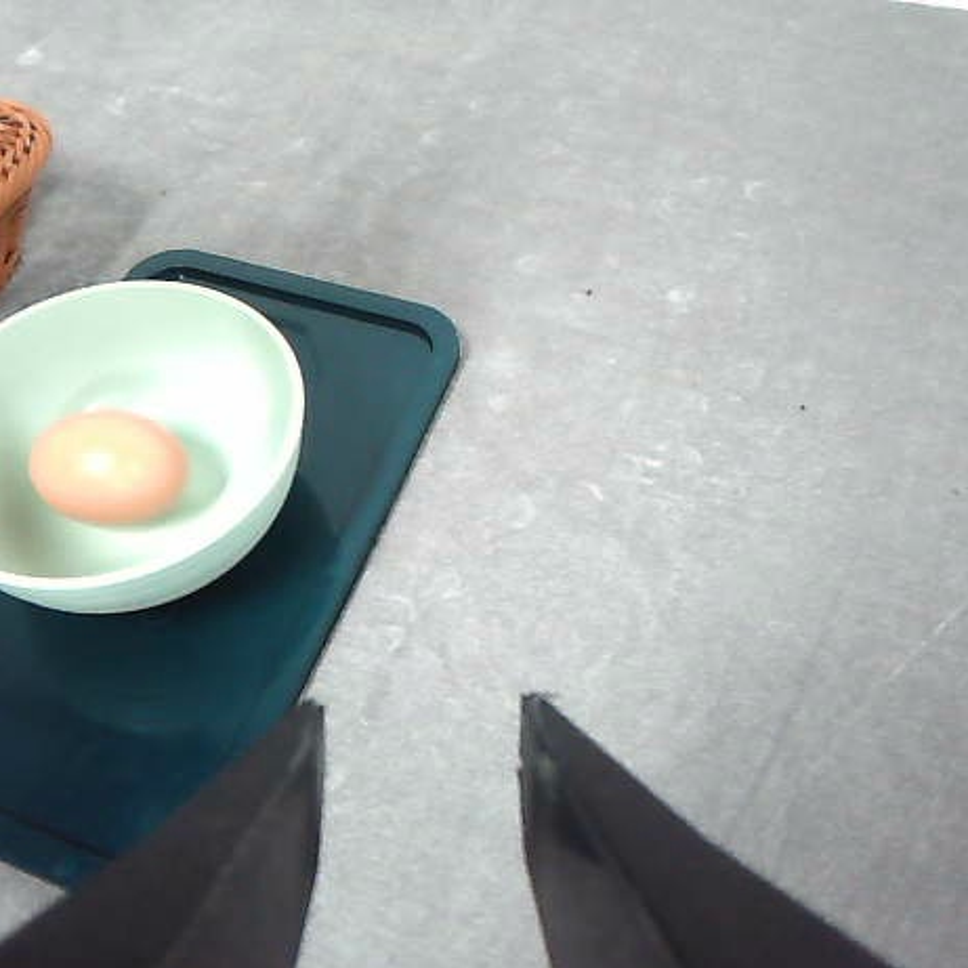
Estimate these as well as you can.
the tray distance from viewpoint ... 385 millimetres
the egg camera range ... 333 millimetres
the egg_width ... 54 millimetres
